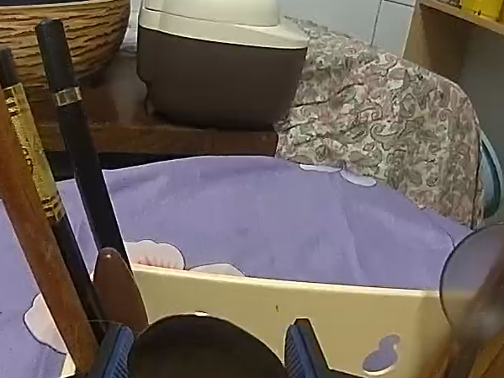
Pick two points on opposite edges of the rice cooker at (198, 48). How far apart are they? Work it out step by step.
Physical size ≈ 21.8 cm
Opposite edges: (138, 39), (303, 65)
Size in the image = √((303 - 138)² + (65 - 39)²) = 167 px
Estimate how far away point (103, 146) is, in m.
0.654
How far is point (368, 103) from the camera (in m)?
0.716
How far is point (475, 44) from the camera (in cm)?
116.8
